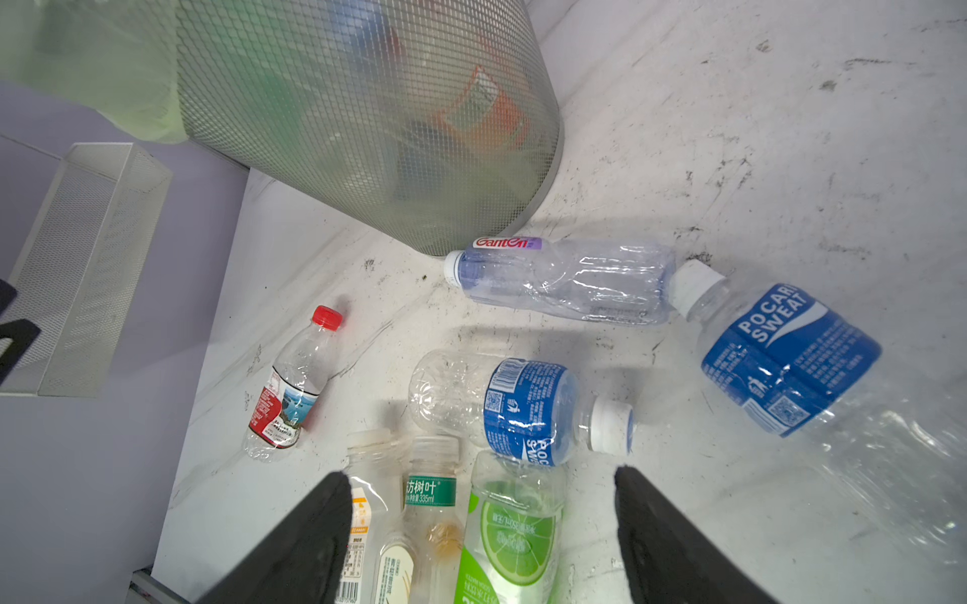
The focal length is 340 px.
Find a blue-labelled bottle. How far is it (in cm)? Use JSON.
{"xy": [519, 405], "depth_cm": 21.6}
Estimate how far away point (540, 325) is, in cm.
29.5
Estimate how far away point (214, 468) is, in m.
0.496
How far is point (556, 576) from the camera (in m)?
0.236
